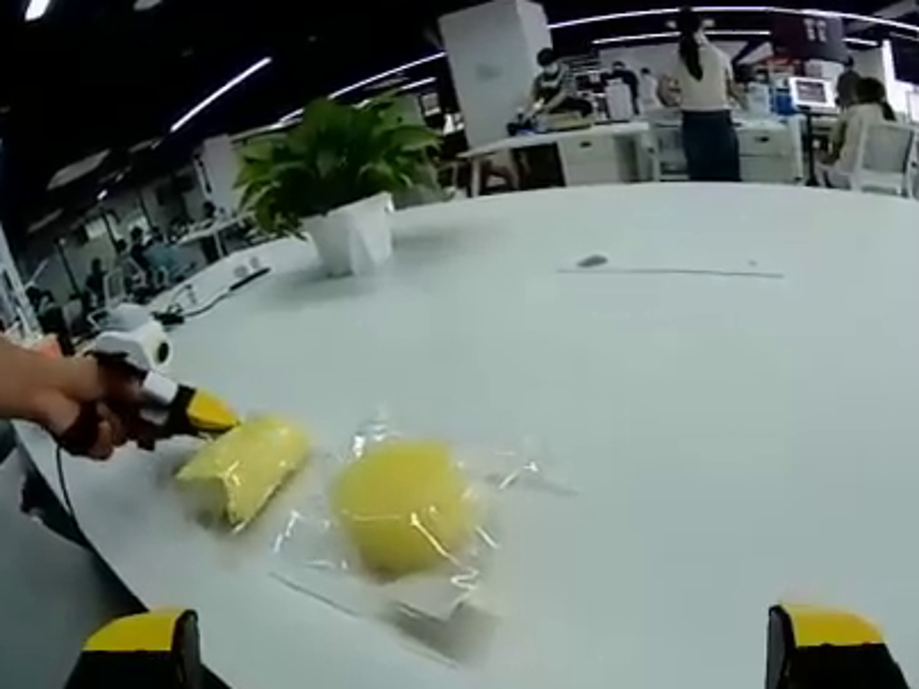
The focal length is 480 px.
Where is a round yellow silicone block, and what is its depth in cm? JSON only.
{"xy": [401, 503], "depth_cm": 25.4}
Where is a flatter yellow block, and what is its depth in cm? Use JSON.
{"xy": [255, 458], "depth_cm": 33.7}
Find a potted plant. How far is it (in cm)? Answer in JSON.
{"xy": [321, 180], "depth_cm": 70.7}
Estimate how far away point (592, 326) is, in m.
0.457
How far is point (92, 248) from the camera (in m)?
4.485
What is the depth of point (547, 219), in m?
0.850
